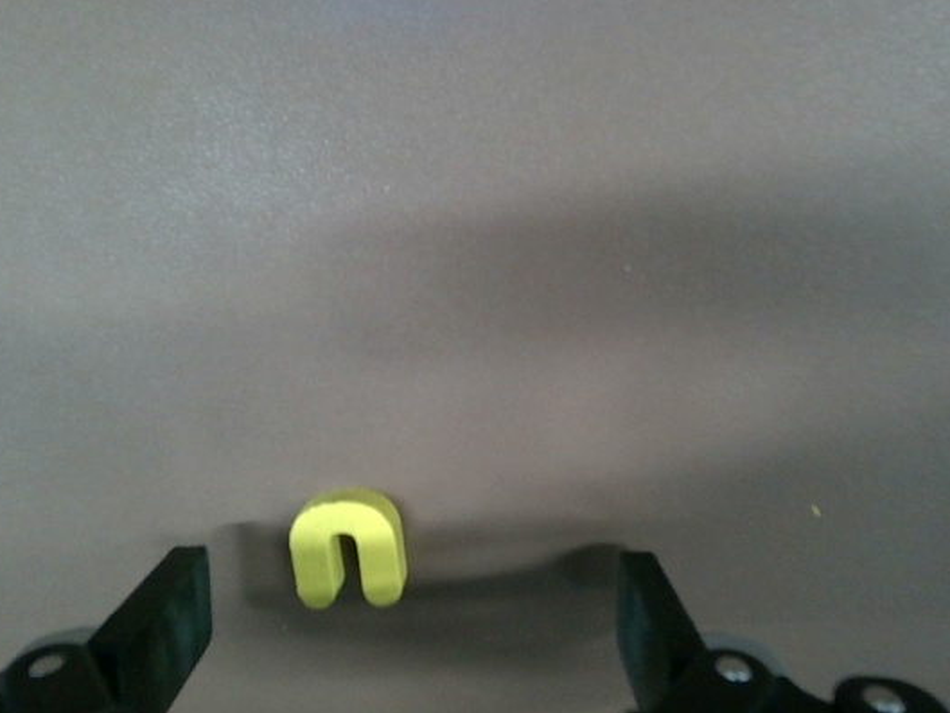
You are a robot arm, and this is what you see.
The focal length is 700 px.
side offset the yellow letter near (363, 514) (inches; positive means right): -0.4
